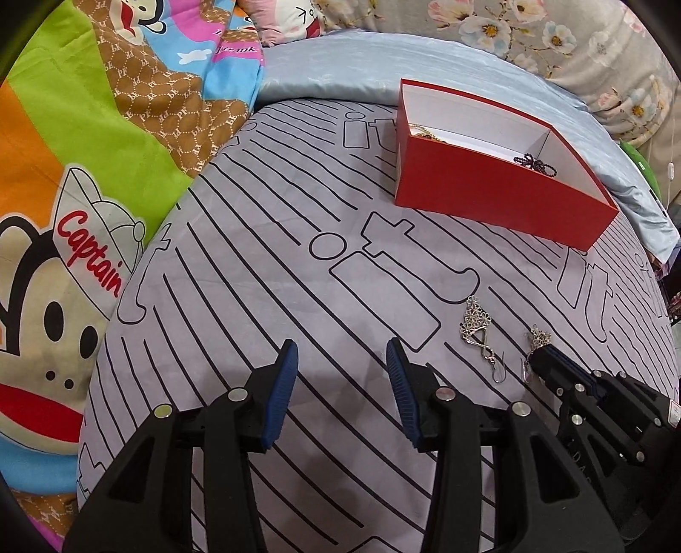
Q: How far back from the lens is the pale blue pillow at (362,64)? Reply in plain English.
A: 374 millimetres or so.
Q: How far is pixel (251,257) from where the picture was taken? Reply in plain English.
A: 175 millimetres or so.
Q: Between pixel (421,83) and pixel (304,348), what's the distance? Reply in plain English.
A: Best guess: 318 millimetres.
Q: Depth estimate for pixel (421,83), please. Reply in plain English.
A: Estimated at 246 millimetres.
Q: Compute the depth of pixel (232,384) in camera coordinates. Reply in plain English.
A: Around 130 millimetres.
